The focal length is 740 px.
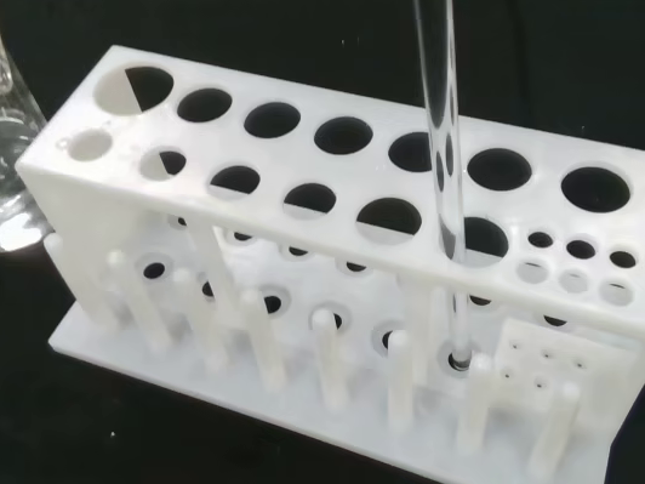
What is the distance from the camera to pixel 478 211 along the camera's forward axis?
241mm

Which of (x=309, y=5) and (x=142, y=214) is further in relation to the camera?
(x=309, y=5)

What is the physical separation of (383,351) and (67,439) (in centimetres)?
13.2

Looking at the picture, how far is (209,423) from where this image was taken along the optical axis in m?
0.300

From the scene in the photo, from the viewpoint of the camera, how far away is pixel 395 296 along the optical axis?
32.4cm

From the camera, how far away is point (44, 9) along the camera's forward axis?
480 mm

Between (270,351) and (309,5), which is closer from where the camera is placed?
(270,351)

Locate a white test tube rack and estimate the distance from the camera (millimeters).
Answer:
(310, 245), 243 millimeters

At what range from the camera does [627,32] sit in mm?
416

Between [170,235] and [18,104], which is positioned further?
[170,235]

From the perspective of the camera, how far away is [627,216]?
23.3cm

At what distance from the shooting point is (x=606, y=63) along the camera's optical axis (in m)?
0.402

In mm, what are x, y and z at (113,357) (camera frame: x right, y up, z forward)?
(-89, -49, 318)

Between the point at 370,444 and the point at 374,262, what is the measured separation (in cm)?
8.6

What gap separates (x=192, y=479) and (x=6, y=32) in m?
0.321

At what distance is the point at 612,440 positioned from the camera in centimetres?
26.8

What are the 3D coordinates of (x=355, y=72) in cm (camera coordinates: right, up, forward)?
(1.9, 9.6, 41.8)

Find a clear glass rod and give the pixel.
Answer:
(437,125)

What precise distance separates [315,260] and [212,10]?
0.684 feet
